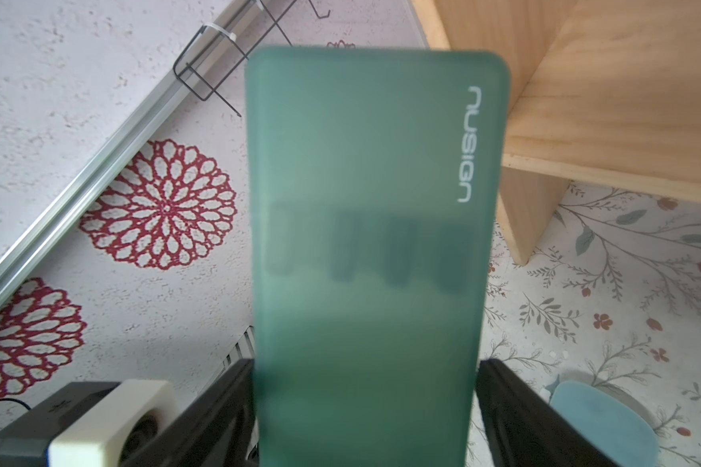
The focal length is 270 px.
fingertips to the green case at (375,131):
0.078 meters
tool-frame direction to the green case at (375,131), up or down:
up
